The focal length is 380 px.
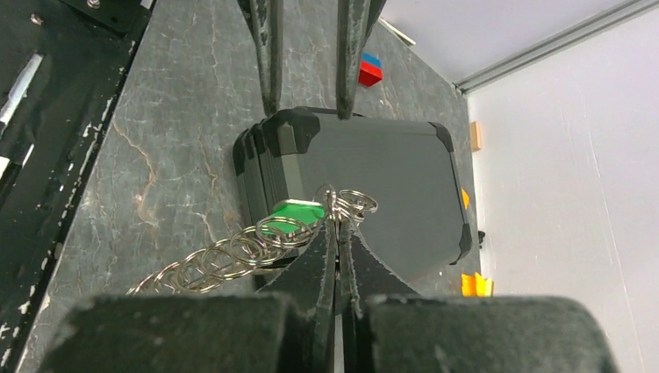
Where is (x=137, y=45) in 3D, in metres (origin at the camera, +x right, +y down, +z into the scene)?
(-0.200, -0.148, 0.400)

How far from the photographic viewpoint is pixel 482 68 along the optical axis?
93.9 centimetres

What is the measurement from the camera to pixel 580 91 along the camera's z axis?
76.2 centimetres

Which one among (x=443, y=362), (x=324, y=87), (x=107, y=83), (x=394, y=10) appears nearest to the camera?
(x=443, y=362)

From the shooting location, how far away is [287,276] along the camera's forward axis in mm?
90

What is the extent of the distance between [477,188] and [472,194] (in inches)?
1.69

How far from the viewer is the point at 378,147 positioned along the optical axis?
0.458 metres

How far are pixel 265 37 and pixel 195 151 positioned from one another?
0.318 metres

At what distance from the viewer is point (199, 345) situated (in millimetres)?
32

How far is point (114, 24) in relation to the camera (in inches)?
15.05

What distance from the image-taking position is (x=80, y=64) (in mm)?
357

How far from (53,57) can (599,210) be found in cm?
82.5

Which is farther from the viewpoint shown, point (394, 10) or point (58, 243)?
point (394, 10)

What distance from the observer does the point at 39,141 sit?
322 mm

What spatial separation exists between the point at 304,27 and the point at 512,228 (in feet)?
1.885

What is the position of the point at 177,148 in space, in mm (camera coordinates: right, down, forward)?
(-158, -40, 402)

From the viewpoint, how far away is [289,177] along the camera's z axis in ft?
1.191

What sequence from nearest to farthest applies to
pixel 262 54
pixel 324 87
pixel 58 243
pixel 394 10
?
pixel 262 54 < pixel 58 243 < pixel 324 87 < pixel 394 10

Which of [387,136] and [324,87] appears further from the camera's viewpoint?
[324,87]

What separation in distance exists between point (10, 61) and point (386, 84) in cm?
54.2

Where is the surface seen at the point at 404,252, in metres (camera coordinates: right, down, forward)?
(0.091, 0.079, 0.455)

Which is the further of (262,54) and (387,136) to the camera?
(387,136)

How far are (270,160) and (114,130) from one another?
14.9 cm
